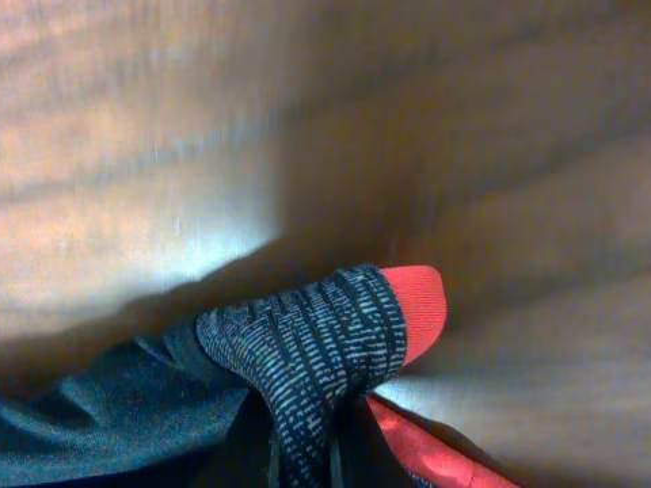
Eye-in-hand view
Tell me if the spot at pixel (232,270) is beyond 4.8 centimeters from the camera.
Yes.

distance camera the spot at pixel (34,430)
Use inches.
Around 4.5 inches.

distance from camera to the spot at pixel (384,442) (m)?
Around 0.064 meters.

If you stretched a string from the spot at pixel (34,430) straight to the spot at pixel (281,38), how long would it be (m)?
Around 0.118 meters.

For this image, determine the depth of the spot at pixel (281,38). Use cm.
Around 8.2 centimeters.

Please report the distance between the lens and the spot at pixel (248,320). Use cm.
Around 9.4 centimeters.

